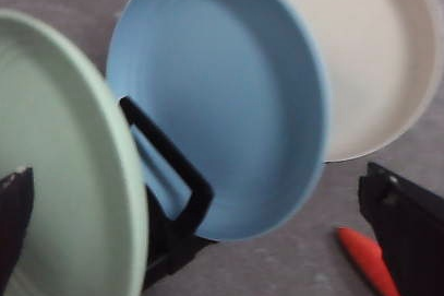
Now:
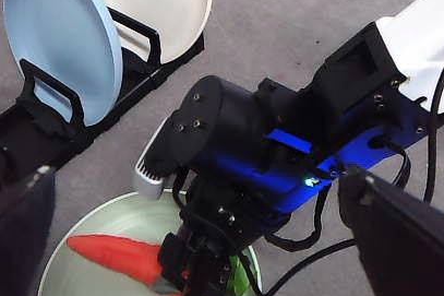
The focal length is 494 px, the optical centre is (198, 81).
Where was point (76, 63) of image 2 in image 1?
[209, 133]
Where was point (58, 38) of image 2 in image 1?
[189, 85]
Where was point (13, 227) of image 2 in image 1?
on the gripper
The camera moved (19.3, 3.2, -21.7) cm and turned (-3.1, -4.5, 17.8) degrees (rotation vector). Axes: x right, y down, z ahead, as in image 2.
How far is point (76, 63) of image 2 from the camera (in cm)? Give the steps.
Same point in image 1: (209, 133)
Lens distortion: small
Without the rotation = (209, 133) rotated by (3.1, 4.5, -17.8) degrees = (259, 95)
Disparity in x = 259 - 76 = 183 px
Pixels from centre = 259 - 198 = 61 px
Depth = (focal length · move right - pixels from centre · move ahead) / disparity = (494 · 19.3 - 61 · (-21.7)) / 183 = (9534.2 - (-1323.7)) / 183 = 10857.9 / 183 = 59.3 cm
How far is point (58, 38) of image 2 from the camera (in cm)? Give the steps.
Same point in image 1: (189, 85)
Lens distortion: small
Without the rotation = (189, 85) rotated by (3.1, 4.5, -17.8) degrees = (225, 55)
Disparity in x = 225 - 58 = 167 px
Pixels from centre = 225 - 198 = 27 px
Depth = (focal length · move right - pixels from centre · move ahead) / disparity = (494 · 19.3 - 27 · (-21.7)) / 167 = (9534.2 - (-585.9)) / 167 = 10120.1 / 167 = 60.6 cm
